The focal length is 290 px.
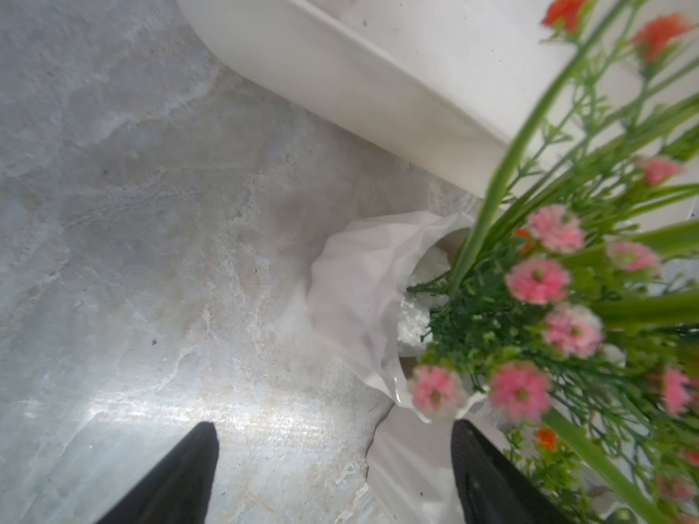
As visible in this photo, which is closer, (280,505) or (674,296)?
(674,296)

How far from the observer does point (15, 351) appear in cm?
12.0

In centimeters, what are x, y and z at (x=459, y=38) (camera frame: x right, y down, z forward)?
(7.7, -14.9, 21.5)

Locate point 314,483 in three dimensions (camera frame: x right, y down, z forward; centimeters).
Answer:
(-2.4, 13.8, 19.2)

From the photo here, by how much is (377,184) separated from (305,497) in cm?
19.9

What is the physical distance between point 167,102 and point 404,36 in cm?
15.0

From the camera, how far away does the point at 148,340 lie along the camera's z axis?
0.143m

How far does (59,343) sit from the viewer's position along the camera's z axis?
127 millimetres

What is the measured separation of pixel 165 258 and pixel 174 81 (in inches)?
3.22

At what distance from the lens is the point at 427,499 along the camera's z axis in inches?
6.24

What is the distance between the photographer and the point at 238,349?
16.4 cm

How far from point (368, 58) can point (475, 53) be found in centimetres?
16.3

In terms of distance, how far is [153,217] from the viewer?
0.461 ft

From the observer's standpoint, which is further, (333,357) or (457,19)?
(457,19)

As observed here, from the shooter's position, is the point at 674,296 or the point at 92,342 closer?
the point at 674,296

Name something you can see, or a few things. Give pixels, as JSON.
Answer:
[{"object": "ribbed pot", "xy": [352, 308]}]

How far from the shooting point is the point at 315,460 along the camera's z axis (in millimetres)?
191

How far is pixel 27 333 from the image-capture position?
4.80 inches
